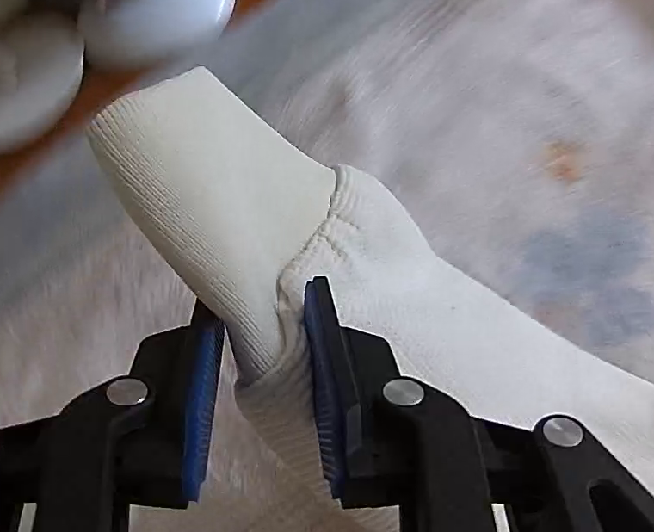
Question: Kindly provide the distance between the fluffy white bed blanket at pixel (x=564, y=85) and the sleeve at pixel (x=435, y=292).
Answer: Close to 31 cm.

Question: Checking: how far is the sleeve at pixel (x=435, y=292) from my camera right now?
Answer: Around 19 cm.

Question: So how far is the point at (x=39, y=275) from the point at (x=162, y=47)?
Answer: My estimate is 80 cm.

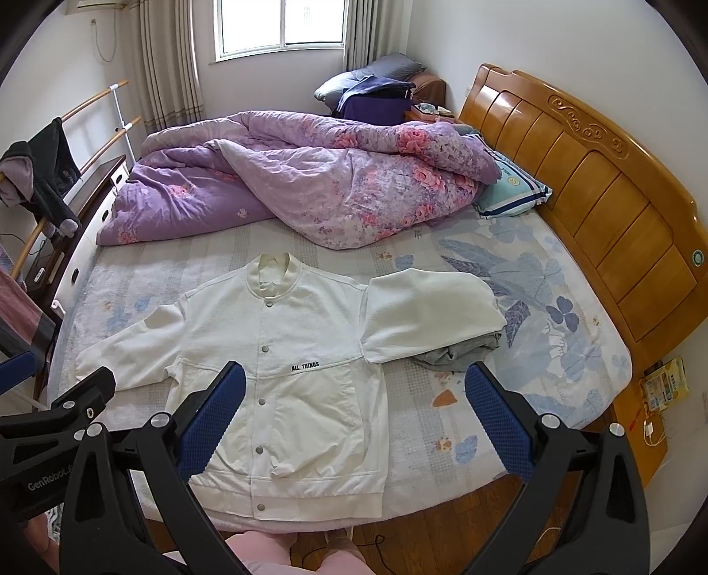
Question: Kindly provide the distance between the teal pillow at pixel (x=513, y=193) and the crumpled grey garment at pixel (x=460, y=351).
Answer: Close to 83 cm.

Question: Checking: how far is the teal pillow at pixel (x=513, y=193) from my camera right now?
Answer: Around 102 cm.

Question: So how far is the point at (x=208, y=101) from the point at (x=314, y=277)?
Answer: My estimate is 296 cm.

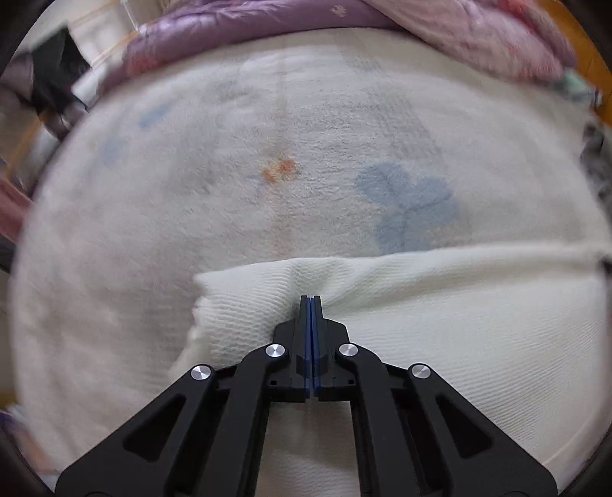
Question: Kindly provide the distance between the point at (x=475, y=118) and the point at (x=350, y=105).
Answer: Close to 19 cm.

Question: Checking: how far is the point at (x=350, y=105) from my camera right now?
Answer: Around 23 cm.

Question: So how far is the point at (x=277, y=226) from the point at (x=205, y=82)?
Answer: My estimate is 31 cm.

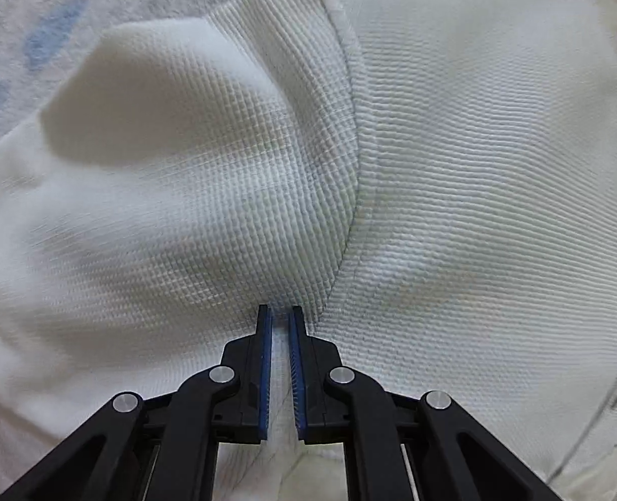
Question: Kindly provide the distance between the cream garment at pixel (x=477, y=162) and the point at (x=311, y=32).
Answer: Close to 9 cm.

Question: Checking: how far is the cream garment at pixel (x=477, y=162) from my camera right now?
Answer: Around 12 cm.

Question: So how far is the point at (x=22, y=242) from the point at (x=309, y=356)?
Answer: My estimate is 17 cm.

